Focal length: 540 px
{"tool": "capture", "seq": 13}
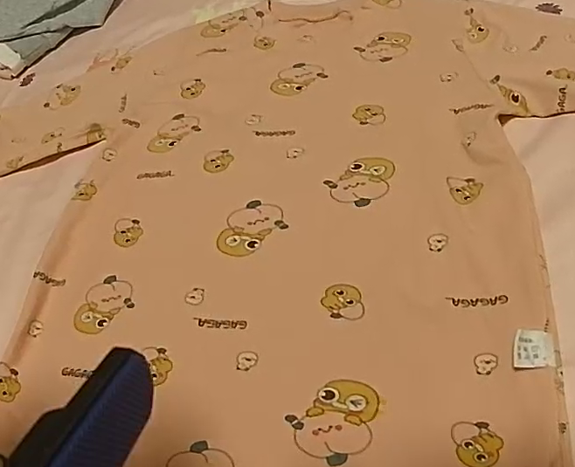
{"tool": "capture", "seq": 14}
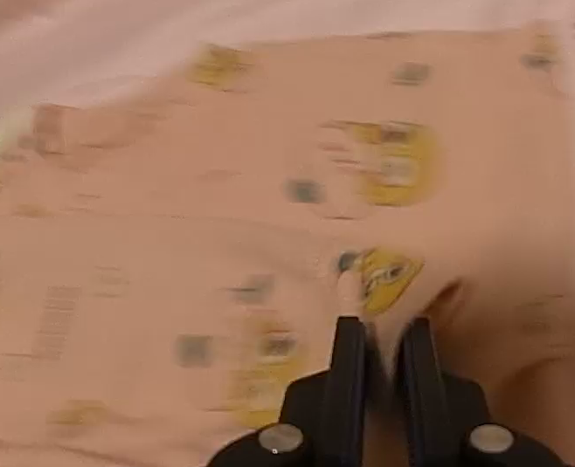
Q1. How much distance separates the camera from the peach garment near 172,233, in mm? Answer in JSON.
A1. {"answer_mm": 184}

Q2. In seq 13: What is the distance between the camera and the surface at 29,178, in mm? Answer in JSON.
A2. {"answer_mm": 475}

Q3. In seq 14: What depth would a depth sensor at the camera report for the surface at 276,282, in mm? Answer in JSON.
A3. {"answer_mm": 157}

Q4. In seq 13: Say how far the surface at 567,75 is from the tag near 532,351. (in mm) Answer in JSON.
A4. {"answer_mm": 237}

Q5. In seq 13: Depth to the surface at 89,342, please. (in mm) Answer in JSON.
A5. {"answer_mm": 337}

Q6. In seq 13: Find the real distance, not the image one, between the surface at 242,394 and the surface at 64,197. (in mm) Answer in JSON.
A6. {"answer_mm": 259}

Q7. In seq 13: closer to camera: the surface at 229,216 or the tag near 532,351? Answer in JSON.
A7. {"answer": "tag near 532,351"}

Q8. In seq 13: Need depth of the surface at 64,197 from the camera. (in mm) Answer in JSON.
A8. {"answer_mm": 444}

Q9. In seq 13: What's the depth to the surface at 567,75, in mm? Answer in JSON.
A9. {"answer_mm": 368}

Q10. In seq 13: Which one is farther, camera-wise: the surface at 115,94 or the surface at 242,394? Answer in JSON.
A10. {"answer": "surface at 115,94"}

